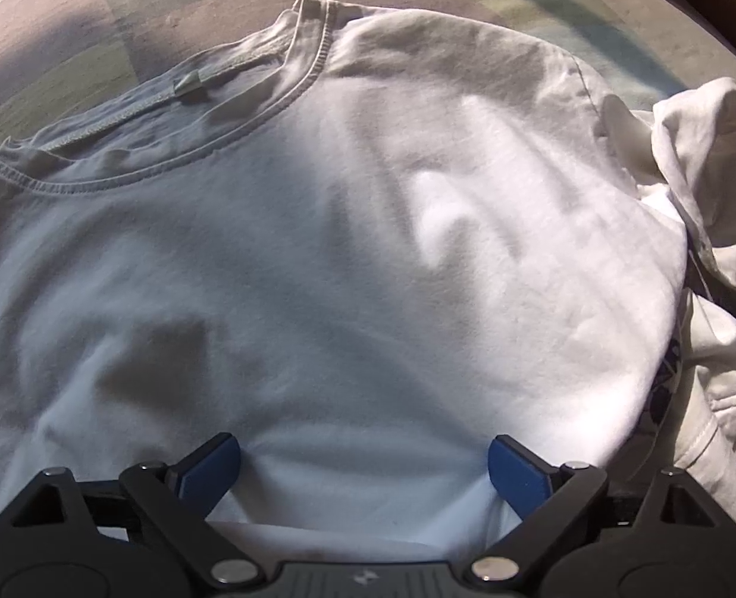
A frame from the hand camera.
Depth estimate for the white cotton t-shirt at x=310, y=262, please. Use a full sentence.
The z-distance from the camera to the white cotton t-shirt at x=310, y=262 is 6.7 inches.
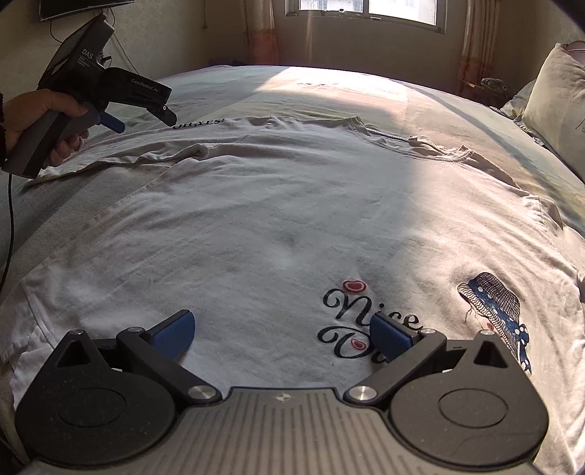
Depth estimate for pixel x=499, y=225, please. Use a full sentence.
The z-distance from the camera to pixel x=499, y=225 is 8.3 inches.
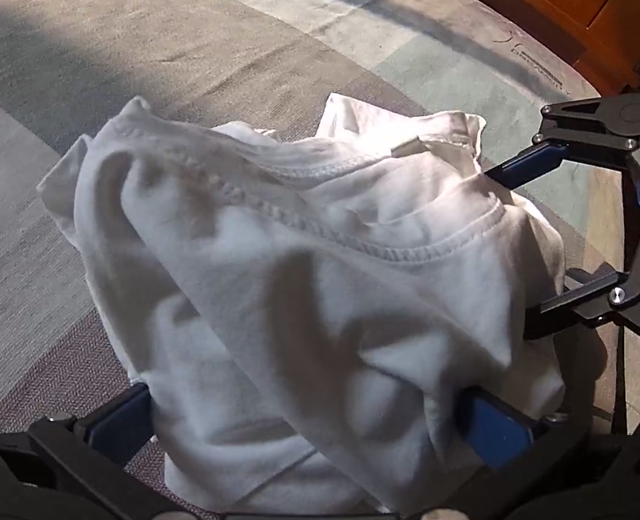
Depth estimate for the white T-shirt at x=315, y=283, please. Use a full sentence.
The z-distance from the camera to the white T-shirt at x=315, y=283 is 4.7 inches.
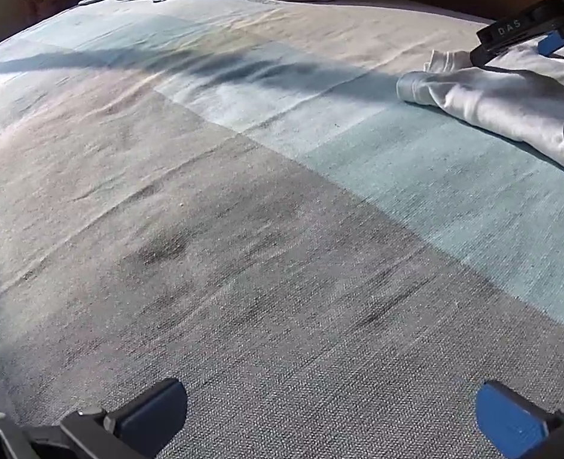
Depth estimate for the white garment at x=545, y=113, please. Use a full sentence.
The z-distance from the camera to the white garment at x=545, y=113 is 11.9 inches.
